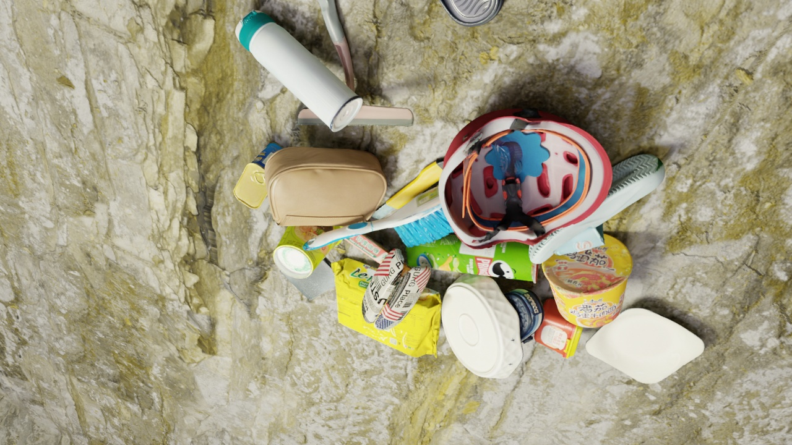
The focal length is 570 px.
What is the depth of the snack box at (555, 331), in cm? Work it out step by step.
Edges: (543, 307), (582, 329)
Actual size across the line of sight ~ 8.5 cm
Size in the image = sqrt((582 - 543)**2 + (329 - 307)**2) = 45 px
Depth = focal length * actual size / size in the image = 570 * 8.5 / 45 = 107.7 cm
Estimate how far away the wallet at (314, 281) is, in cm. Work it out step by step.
Edges: (288, 281), (330, 263)
Actual size across the line of sight ~ 9.8 cm
Size in the image = sqrt((330 - 288)**2 + (281 - 263)**2) = 46 px
Depth = focal length * actual size / size in the image = 570 * 9.8 / 46 = 121.4 cm
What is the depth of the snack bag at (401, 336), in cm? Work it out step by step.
Edges: (335, 288), (439, 329)
Actual size across the line of sight ~ 22.7 cm
Size in the image = sqrt((439 - 335)**2 + (329 - 288)**2) = 112 px
Depth = focal length * actual size / size in the image = 570 * 22.7 / 112 = 115.5 cm
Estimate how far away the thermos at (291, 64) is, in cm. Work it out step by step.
Edges: (243, 17), (352, 120)
Actual size across the line of sight ~ 23.2 cm
Size in the image = sqrt((352 - 243)**2 + (120 - 17)**2) = 150 px
Depth = focal length * actual size / size in the image = 570 * 23.2 / 150 = 88.2 cm
